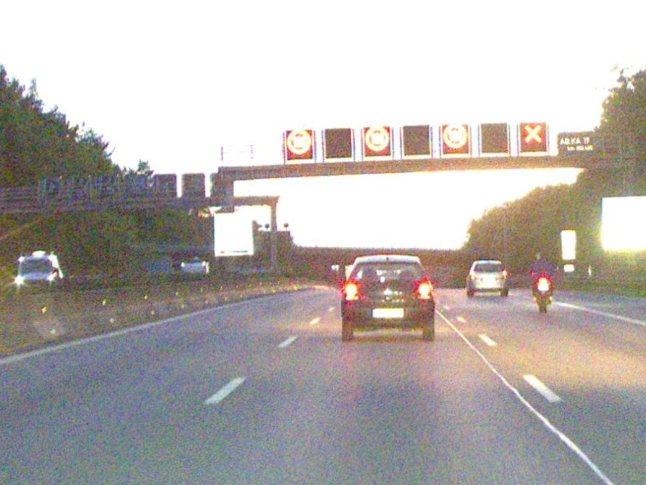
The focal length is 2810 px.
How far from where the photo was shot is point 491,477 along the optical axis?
725 inches

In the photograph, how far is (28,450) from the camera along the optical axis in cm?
2136

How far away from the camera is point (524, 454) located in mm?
20271

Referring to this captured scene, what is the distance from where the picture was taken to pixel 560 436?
22.4 m

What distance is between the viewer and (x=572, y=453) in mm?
20607

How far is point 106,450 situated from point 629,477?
4556mm

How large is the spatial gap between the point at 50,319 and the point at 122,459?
28.4 metres

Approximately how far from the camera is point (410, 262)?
46.6 metres

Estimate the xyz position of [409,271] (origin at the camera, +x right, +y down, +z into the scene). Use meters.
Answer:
(1.43, 0.46, 46.47)

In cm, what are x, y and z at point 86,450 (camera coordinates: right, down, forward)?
(-178, 155, 2121)

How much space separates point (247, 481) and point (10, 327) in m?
25.6

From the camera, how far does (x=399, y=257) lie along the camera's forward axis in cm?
4666

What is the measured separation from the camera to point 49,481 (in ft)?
60.7

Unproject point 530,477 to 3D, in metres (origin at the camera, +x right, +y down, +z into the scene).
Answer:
(1.36, 1.53, 18.38)

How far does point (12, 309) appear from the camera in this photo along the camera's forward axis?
43930mm
